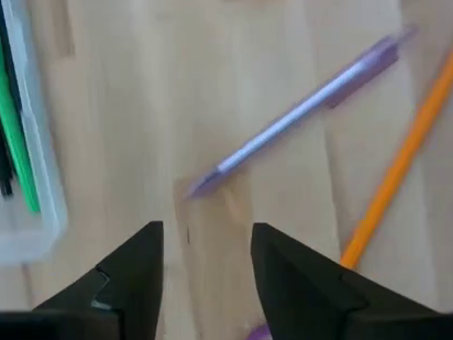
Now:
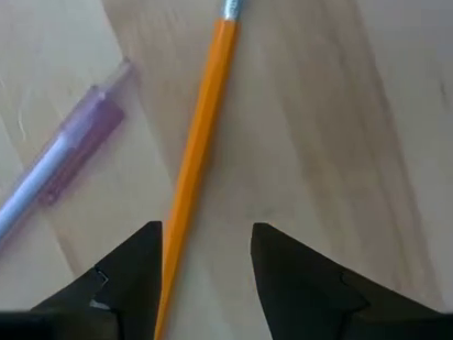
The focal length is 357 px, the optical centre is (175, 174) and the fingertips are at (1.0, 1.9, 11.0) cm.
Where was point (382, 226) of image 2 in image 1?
out of view
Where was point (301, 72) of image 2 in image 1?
out of view
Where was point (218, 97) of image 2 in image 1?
out of view
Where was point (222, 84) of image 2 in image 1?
out of view
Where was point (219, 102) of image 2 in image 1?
out of view
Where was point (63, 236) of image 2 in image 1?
[330, 134]
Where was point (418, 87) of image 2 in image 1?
out of view
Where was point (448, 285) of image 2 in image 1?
out of view
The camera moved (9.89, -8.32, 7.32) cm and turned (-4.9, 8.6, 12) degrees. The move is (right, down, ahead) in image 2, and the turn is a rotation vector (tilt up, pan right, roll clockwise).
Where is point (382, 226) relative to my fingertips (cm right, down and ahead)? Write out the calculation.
Match in image 1: out of view, so can't triangulate
Estimated depth: about 15.6 cm
Right of the camera = (x - centre x) * depth / focal length = (382 - 175) * 15.6 / 357 = 9.0 cm
Down from the camera = (y - centre y) * depth / focal length = (226 - 174) * 15.6 / 357 = 2.3 cm
Offset = (right, down, depth) - fingertips = (9.0, 2.3, 15.6) - (1.0, 1.9, 11.0) = (8.0, 0.4, 4.6) cm
Between the fingers? no
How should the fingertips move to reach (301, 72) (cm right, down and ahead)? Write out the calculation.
Match in image 1: out of view, so can't triangulate
Estimated depth: about 14.7 cm
Right of the camera = (x - centre x) * depth / focal length = (301 - 175) * 14.7 / 357 = 5.2 cm
Down from the camera = (y - centre y) * depth / focal length = (72 - 174) * 14.7 / 357 = -4.2 cm
Offset = (right, down, depth) - fingertips = (5.2, -4.2, 14.7) - (1.0, 1.9, 11.0) = (4.2, -6.1, 3.7) cm
Between the fingers? no
